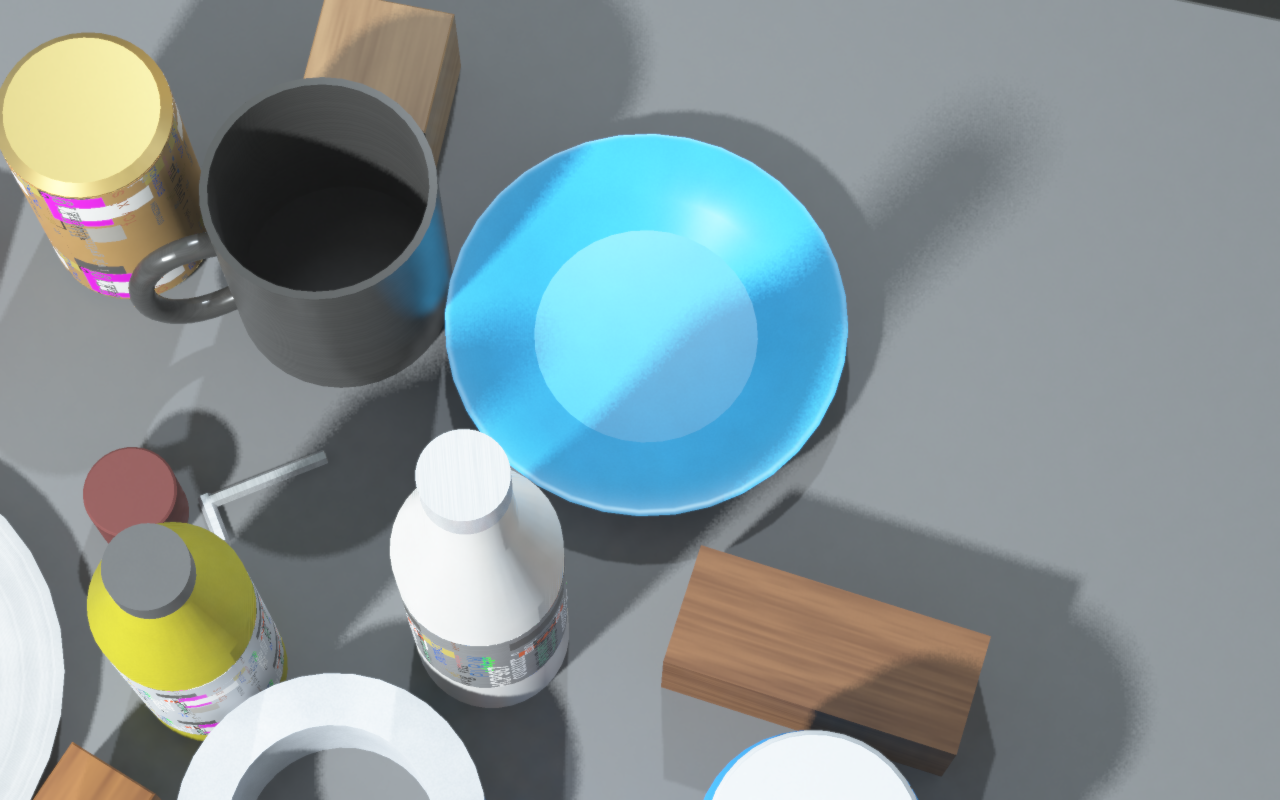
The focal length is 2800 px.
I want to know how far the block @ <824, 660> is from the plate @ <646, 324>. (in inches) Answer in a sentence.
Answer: The segment joining the block @ <824, 660> and the plate @ <646, 324> has a length of 6.6 inches.
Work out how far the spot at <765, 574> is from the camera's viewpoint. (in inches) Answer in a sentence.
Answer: The spot at <765, 574> lies at roughly 41.7 inches from the camera.
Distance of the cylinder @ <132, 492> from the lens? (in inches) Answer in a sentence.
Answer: Seen from the camera, the cylinder @ <132, 492> lies at a depth of 42.6 inches.
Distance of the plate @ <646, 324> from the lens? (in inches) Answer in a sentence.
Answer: The range from the camera to the plate @ <646, 324> is 44.7 inches.
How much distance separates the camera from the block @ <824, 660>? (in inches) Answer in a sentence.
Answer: The block @ <824, 660> appears at a camera distance of 41.3 inches.
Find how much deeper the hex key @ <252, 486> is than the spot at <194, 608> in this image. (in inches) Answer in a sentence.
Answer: Along the optical axis, the hex key @ <252, 486> is offset behind the spot at <194, 608> by 6.2 inches.
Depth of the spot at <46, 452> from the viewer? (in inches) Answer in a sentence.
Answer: From the lens, the spot at <46, 452> is about 44.1 inches away.
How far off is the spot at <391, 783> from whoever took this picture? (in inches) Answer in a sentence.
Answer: The depth of the spot at <391, 783> is 42.7 inches.
